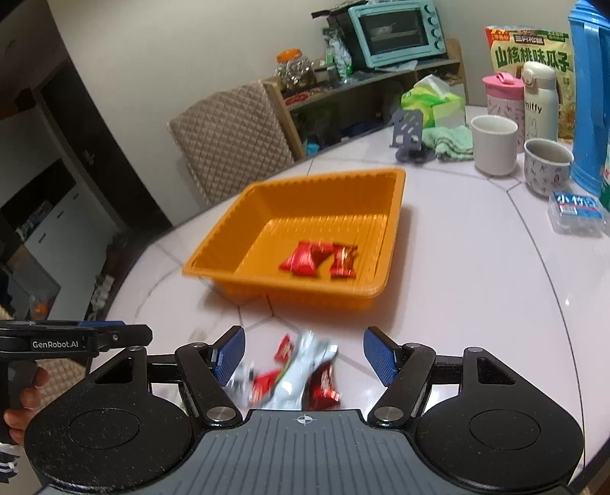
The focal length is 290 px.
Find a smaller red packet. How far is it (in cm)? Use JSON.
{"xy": [284, 351], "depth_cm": 28.9}
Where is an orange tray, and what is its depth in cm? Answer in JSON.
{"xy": [352, 206], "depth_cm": 42.1}
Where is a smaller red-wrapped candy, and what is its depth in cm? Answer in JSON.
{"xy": [342, 267], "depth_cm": 34.8}
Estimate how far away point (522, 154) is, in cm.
39.6
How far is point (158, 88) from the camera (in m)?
1.020
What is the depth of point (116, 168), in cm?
237.4
